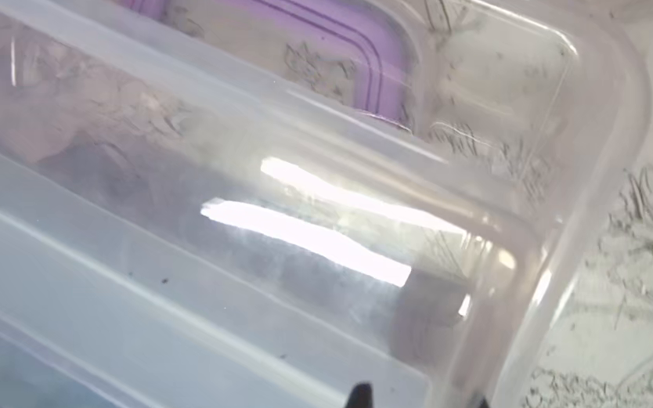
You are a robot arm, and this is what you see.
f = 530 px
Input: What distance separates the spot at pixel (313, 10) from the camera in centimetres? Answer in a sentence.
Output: I'd estimate 20.2 centimeters.
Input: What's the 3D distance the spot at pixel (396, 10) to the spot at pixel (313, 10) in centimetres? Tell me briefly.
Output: About 3.4 centimeters, straight-line.
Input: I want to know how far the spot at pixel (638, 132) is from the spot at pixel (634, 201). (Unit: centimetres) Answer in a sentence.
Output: I'd say 2.5 centimeters.
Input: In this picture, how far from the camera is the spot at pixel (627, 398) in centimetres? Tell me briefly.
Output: 21.5 centimeters from the camera.
